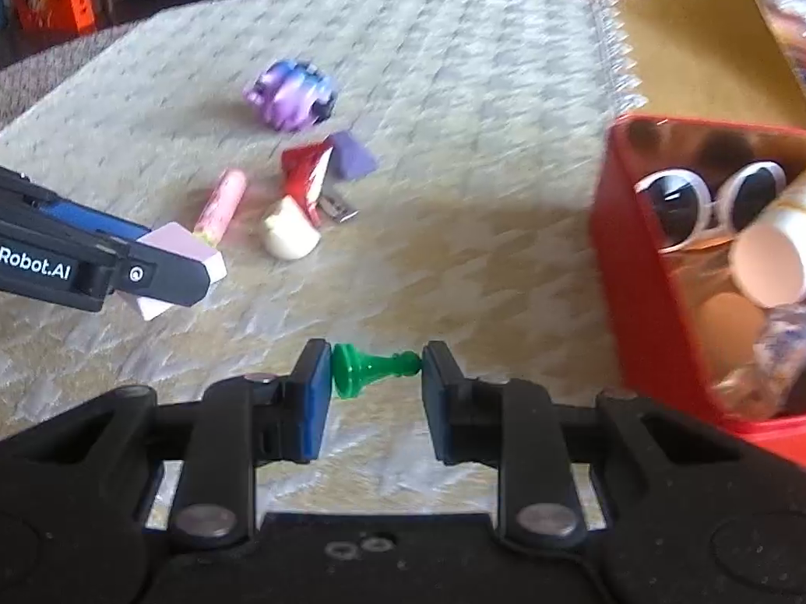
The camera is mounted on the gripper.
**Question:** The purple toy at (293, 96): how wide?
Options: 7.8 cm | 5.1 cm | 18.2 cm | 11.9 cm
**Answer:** 5.1 cm

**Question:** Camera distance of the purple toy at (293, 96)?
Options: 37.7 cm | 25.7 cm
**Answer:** 37.7 cm

